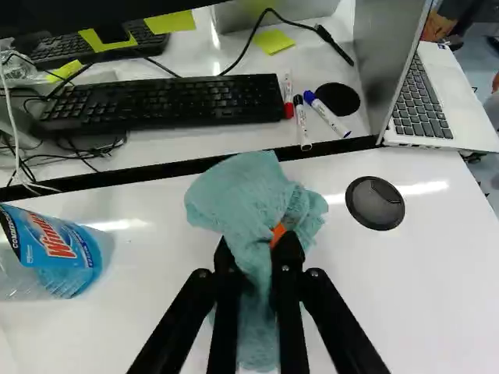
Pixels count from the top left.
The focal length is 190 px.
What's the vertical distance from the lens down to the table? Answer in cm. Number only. 27.5
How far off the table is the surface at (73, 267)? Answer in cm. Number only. 4.8
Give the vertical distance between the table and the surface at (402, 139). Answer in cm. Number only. 1.6
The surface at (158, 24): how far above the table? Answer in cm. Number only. 10.2
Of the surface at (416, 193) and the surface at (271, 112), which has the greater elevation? surface at (271, 112)
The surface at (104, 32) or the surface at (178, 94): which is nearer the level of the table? surface at (178, 94)
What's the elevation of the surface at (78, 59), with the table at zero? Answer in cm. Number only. 1.8
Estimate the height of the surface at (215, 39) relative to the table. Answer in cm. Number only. 0.0
